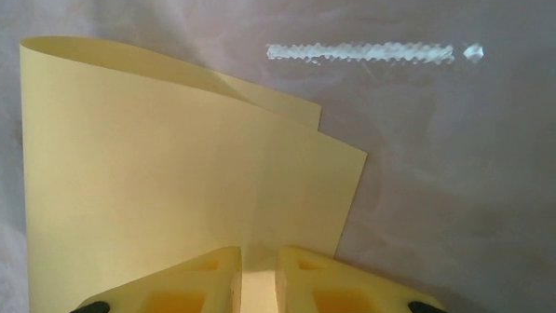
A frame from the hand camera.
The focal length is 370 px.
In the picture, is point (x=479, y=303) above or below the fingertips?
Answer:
Below.
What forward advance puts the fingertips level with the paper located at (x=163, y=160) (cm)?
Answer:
1.1 cm.
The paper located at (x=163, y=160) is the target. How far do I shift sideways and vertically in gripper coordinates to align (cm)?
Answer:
2.5 cm to the left, then 2.4 cm up.
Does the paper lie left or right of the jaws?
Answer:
Left.
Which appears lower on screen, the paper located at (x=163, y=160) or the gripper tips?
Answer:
The gripper tips.
